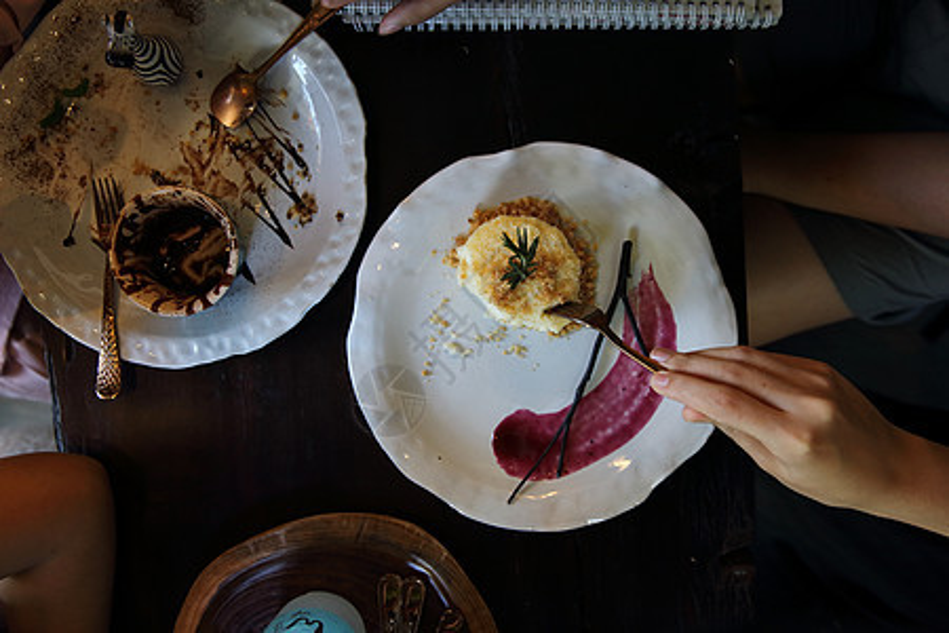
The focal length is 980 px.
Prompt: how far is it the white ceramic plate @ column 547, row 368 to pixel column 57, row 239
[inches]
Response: 14

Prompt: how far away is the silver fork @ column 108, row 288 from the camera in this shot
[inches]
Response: 26

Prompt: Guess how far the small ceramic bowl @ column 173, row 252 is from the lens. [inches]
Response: 26

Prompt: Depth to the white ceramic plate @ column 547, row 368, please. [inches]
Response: 27

